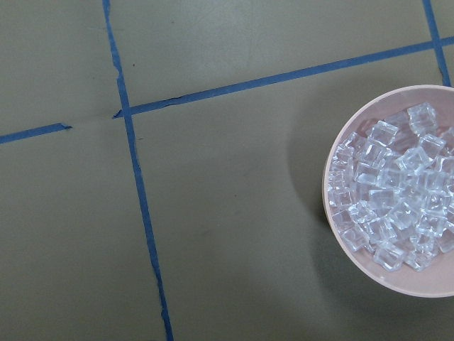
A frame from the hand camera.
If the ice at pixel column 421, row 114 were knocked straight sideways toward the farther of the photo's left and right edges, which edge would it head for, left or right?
left

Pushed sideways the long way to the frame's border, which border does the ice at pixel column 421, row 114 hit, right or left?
left

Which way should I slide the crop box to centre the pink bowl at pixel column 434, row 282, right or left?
right

